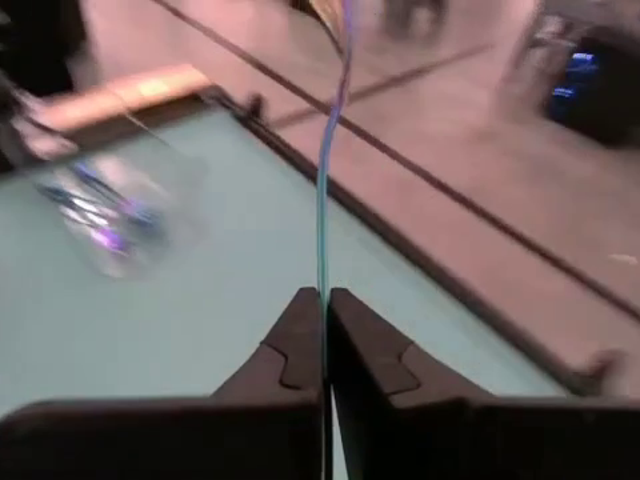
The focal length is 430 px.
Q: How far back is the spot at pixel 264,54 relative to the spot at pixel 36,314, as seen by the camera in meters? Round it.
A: 2.3 metres
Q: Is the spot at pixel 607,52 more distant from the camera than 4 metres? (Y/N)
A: N
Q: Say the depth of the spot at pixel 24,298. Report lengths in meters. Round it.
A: 0.5 metres
